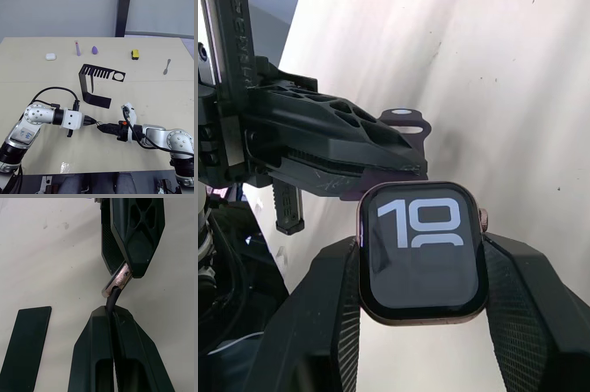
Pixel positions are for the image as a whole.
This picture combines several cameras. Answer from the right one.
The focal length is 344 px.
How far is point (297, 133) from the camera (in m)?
0.11
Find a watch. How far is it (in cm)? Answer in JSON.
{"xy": [422, 252], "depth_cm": 9.5}
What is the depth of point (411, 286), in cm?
9.1
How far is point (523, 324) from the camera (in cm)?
6.6
